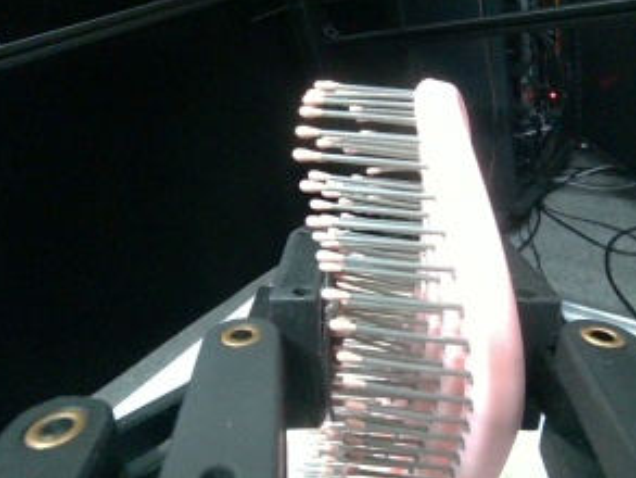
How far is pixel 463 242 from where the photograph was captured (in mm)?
75

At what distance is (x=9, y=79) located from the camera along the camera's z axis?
0.93 metres

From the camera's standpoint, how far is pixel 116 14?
1.03 meters

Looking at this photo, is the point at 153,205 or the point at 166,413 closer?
the point at 166,413

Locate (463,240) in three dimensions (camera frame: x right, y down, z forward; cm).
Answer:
(2.4, 0.0, 7.5)

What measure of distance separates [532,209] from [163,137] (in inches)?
50.73

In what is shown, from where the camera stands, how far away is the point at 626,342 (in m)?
0.07

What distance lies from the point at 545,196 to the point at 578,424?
1887mm

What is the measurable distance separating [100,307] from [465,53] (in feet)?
3.89

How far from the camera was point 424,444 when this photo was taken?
8.2cm

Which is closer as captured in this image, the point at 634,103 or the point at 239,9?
the point at 239,9

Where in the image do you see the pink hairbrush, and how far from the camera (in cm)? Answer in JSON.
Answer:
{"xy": [452, 292], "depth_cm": 7.7}

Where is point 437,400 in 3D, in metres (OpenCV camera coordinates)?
(0.020, 0.027, 0.077)

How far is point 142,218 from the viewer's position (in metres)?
1.18

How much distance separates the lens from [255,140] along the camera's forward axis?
1361 mm

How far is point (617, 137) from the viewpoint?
1.61 m

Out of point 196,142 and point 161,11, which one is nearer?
point 161,11

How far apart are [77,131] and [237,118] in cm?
41.3
